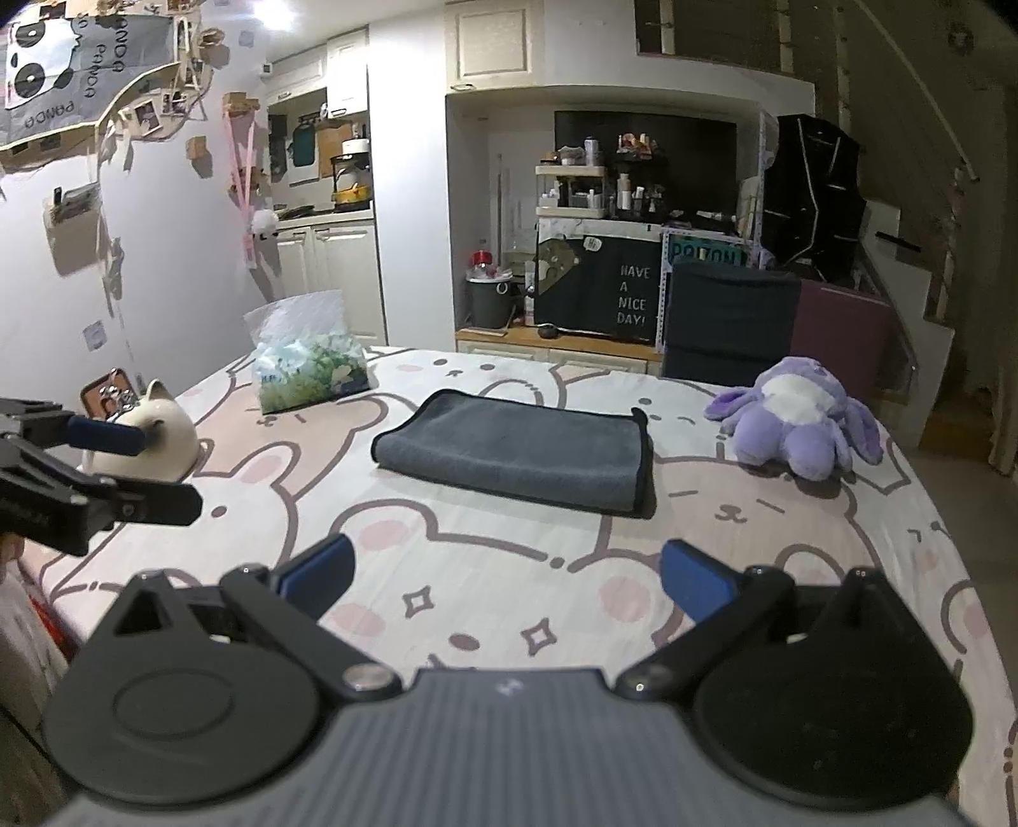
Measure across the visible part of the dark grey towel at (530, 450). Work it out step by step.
Physical size ≈ 31.1 cm
Opposite edges: (378, 435), (651, 463)
Apparent size = √((651 - 378)² + (463 - 435)²) = 274 px
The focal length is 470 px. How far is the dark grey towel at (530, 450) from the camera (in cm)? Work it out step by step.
Distance from the camera = focal length × physical size / apparent size = 470 × 31.1 / 274 = 53.3 cm
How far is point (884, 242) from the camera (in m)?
1.485
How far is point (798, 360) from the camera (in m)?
0.557
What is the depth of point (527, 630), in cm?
34.4
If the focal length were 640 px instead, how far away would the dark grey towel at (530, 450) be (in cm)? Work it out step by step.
Distance from the camera = focal length × physical size / apparent size = 640 × 31.1 / 274 = 72.6 cm
